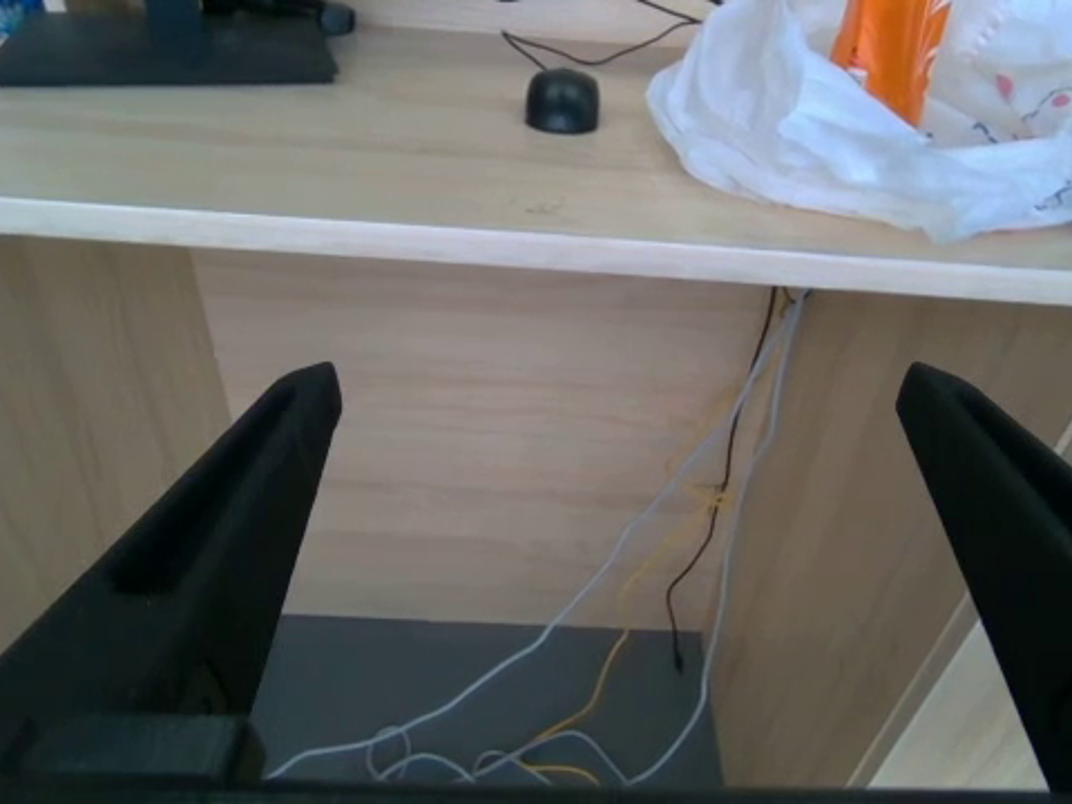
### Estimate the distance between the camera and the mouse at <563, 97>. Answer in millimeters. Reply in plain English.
Relative to the camera, the mouse at <563, 97> sits at a depth of 488 millimeters.

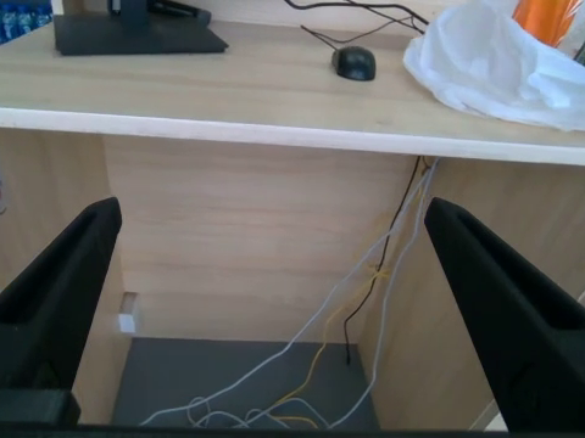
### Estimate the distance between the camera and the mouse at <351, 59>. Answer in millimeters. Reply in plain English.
Relative to the camera, the mouse at <351, 59> sits at a depth of 506 millimeters.

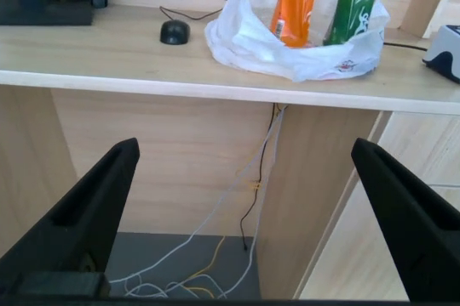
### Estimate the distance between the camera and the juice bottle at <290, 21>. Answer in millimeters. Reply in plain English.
Relative to the camera, the juice bottle at <290, 21> sits at a depth of 457 millimeters.

